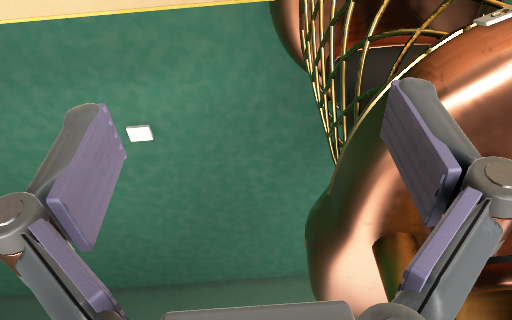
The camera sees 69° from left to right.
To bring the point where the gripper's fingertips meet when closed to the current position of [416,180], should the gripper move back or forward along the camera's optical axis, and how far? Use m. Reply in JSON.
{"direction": "back", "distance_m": 0.023}

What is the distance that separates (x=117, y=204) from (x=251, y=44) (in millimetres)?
913

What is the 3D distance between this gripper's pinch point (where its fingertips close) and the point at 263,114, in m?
1.169

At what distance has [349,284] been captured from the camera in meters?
0.499

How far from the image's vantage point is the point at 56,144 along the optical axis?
113 mm

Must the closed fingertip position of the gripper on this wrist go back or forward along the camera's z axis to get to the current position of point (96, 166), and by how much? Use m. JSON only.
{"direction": "back", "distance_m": 0.019}

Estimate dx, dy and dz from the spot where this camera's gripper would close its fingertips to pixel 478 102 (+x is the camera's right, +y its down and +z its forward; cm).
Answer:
(18.2, -3.1, 16.8)

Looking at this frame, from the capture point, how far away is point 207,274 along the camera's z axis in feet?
6.579

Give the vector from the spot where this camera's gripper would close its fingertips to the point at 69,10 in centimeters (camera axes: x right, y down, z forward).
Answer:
(-15.7, -11.2, 18.3)

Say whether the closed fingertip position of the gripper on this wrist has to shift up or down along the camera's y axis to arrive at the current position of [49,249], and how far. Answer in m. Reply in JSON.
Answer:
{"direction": "down", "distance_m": 0.035}

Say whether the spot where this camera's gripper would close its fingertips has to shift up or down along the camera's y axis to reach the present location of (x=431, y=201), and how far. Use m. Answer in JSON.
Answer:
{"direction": "down", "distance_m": 0.027}

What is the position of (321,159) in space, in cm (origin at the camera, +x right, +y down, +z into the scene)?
(25.4, -0.2, 145.5)

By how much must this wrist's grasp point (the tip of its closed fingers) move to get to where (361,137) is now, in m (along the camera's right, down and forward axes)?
(0.109, -0.008, 0.244)

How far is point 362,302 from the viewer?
0.534 m

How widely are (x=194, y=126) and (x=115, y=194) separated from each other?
1.640ft

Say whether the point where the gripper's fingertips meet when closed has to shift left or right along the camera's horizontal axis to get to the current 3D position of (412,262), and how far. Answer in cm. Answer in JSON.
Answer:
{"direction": "right", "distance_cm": 3.5}

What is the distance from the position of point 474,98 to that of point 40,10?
0.367 m

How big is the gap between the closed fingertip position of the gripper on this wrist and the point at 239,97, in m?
1.126

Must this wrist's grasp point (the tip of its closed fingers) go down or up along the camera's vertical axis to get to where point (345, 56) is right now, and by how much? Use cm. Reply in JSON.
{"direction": "up", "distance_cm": 13.9}

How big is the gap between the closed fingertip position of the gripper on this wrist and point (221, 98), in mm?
1130
